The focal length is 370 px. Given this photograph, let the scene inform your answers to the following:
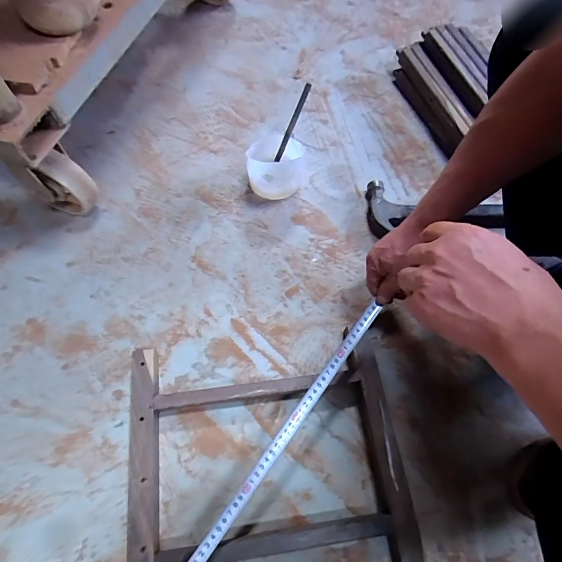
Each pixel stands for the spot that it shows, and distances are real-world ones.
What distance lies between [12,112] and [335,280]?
495 mm

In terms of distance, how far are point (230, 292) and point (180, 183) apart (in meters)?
0.245

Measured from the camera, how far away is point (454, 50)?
2.422 ft

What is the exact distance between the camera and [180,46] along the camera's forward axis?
0.856 metres

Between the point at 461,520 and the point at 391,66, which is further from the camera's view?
the point at 391,66

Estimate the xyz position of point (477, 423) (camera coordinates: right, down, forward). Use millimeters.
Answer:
(279, 202, 522)

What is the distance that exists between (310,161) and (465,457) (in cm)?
55.3

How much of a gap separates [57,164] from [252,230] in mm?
310

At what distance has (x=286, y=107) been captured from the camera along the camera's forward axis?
77.7 centimetres

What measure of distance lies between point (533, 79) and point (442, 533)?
20.29 inches

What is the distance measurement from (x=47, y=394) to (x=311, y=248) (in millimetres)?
454

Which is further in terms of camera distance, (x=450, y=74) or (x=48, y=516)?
(x=450, y=74)

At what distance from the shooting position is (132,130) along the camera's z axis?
0.731 m

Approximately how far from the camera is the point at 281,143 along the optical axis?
0.643 m

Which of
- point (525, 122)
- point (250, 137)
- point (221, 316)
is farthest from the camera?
point (250, 137)

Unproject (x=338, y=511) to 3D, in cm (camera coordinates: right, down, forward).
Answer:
(7.3, 29.5, 47.1)

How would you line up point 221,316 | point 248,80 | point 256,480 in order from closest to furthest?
1. point 256,480
2. point 221,316
3. point 248,80

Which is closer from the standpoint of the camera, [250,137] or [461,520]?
[461,520]

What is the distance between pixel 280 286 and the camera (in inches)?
23.71

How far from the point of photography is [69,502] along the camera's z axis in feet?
1.534

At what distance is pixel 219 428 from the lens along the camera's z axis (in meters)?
0.507

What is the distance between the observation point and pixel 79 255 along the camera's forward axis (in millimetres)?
614

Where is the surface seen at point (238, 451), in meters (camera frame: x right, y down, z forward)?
(-0.057, 0.231, 0.497)
